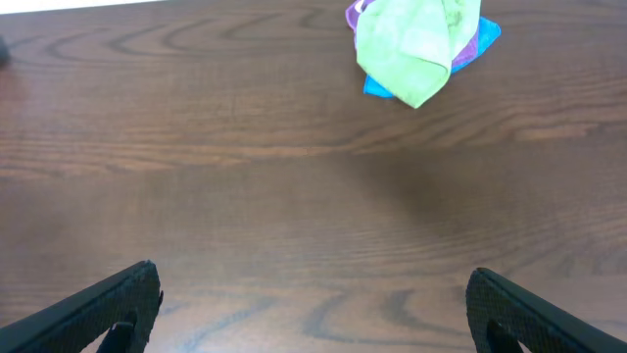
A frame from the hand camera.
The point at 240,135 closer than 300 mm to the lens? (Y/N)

N.

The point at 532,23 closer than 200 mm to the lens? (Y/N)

N.

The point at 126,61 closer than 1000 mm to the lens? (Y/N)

Y.

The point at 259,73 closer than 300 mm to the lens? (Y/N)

N.

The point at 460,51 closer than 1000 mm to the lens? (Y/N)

Y.

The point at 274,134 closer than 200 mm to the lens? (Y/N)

N.

